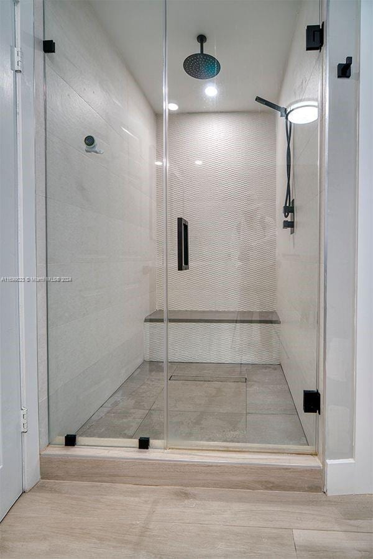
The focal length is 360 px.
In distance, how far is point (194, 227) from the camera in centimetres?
168

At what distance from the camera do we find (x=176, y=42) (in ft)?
5.39

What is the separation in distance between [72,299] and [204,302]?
25.7 inches

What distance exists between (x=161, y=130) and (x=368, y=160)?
35.4 inches

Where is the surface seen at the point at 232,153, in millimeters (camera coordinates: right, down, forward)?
(211, -575, 1650)

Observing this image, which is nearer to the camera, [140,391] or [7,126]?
[7,126]

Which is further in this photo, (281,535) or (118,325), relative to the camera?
(118,325)

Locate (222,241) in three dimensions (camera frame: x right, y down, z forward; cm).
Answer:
(17, -18, 167)

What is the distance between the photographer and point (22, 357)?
1.54 m

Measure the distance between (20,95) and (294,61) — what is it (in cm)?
120

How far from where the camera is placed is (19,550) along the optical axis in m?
1.22

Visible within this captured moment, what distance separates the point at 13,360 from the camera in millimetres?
1490

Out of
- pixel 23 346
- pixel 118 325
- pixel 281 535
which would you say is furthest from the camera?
pixel 118 325

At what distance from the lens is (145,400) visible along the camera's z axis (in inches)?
68.9

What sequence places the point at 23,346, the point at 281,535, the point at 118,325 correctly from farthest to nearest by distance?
1. the point at 118,325
2. the point at 23,346
3. the point at 281,535

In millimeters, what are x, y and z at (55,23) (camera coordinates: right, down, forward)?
(-619, -1207, 1701)

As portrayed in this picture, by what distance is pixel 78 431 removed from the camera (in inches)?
69.3

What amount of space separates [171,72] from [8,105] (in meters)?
0.72

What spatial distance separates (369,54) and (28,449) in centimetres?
214

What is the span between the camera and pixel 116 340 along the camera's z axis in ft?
6.04

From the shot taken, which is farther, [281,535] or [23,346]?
[23,346]

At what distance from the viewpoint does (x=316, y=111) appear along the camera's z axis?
1555mm

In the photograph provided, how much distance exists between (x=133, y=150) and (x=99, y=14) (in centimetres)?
70
